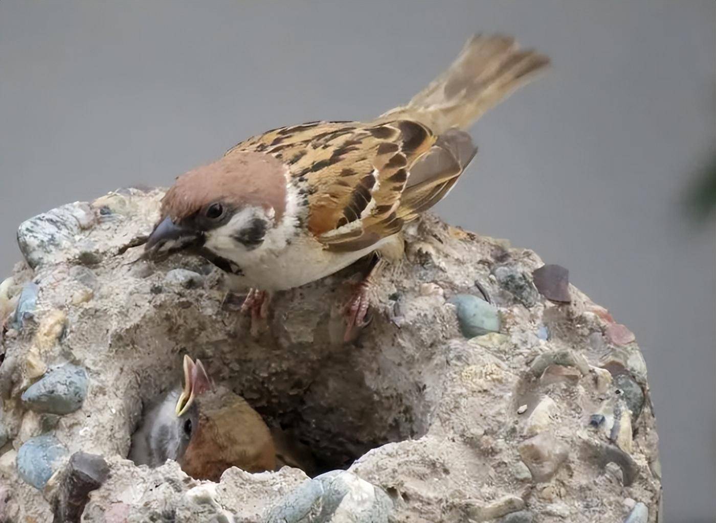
Find the distance between the embedded pebble located at (53, 233) and the camera. Approximately 38 centimetres.
distance from the embedded pebble located at (53, 233) to the point at (447, 135)? Best guess: 11 centimetres.
Work out how far the point at (81, 399) is from the point at (238, 297). About 6 centimetres.
Depth-wise, the point at (447, 135) or the point at (72, 366): which comes first? The point at (72, 366) is in front.
Is it more than 70 centimetres from the camera to the point at (238, 297)? (Y/N) N.
Judge whether the point at (81, 399) lies more than 50 centimetres away from the camera. (Y/N) N.
